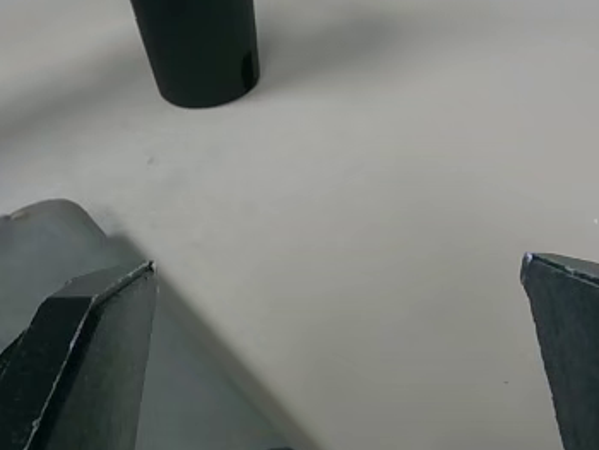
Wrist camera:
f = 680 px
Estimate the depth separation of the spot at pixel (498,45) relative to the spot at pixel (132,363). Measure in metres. 0.286 m
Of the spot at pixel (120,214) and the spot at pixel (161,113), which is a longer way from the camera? the spot at pixel (161,113)
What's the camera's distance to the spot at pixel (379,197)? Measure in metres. 0.283 m
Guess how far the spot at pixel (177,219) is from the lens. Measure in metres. 0.286 m
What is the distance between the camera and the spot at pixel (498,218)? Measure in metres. 0.265 m
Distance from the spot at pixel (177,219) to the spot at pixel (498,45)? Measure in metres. 0.211 m
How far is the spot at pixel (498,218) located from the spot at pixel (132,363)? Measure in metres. 0.201 m
